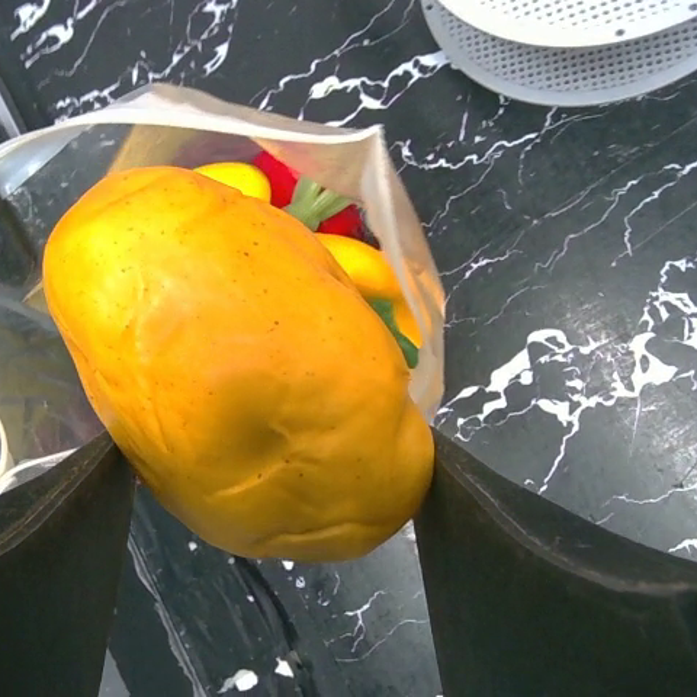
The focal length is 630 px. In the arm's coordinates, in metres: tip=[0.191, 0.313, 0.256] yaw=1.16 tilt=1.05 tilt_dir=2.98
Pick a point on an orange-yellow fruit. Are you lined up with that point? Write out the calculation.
Orange-yellow fruit: pixel (238, 365)
Where the gripper would land if lowered vertically: (273, 435)
Error right in the image ≈ 0.015 m, after correcting for the viewing angle (in raw pixels, the point is left of the landing spot)
Error up in the image ≈ 0.012 m
Image right, in the arm's axes = (cos(yaw), sin(yaw)) = (cos(1.16), sin(1.16)) = (0.399, 0.917)
Image up, in the arm's axes = (-sin(yaw), cos(yaw)) = (-0.917, 0.399)
Move = error right · image right + error up · image up = 0.015 · (0.399, 0.917) + 0.012 · (-0.917, 0.399) = (-0.005, 0.019) m
Goal = tip + move = (0.191, 0.313) + (-0.005, 0.019) = (0.186, 0.332) m
Distance to move = √((-0.005)² + 0.019²) = 0.01965 m
Lined up (within 0.02 m)? 0.01965 < 0.02, so yes
